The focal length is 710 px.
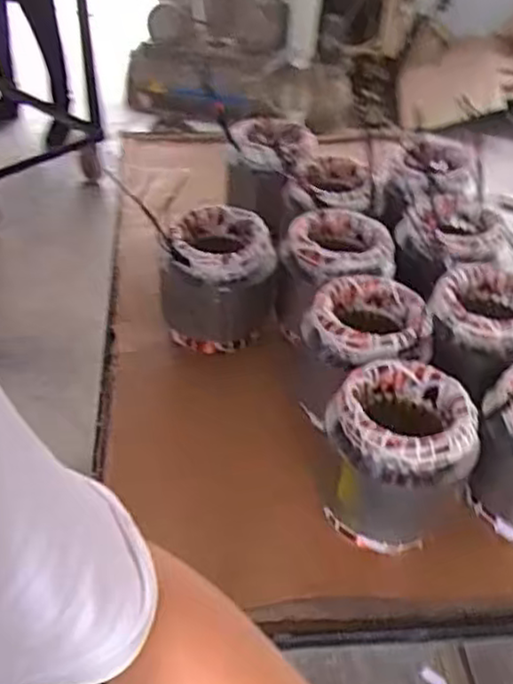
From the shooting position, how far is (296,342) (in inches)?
40.04

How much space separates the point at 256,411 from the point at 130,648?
0.69 meters

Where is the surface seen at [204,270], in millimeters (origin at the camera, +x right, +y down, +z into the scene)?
(-66, -92, 905)

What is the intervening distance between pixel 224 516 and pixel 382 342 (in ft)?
1.31

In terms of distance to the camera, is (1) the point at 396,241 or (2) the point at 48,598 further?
(1) the point at 396,241

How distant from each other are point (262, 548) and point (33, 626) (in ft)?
2.62

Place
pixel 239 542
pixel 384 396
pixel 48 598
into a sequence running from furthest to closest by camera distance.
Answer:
pixel 239 542
pixel 384 396
pixel 48 598

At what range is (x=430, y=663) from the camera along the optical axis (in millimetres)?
1551

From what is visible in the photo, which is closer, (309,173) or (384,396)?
(384,396)

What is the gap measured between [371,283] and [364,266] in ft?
0.21

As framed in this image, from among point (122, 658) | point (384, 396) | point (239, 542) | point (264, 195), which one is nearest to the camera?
point (122, 658)

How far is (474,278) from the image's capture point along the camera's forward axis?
905 mm

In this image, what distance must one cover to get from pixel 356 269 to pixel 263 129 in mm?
415

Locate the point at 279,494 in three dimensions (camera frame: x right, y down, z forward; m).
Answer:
(0.032, 0.216, 0.997)

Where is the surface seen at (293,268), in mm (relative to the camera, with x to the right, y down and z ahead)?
(49, -98, 946)

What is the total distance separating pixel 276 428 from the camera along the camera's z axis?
0.97 meters

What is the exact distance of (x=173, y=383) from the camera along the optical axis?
1.00 m

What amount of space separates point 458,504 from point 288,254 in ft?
1.27

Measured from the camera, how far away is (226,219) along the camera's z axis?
38.61 inches

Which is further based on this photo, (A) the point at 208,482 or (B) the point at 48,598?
(A) the point at 208,482

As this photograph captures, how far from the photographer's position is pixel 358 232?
0.99 metres

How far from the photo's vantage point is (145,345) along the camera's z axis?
1.02 metres

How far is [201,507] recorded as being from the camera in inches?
40.55
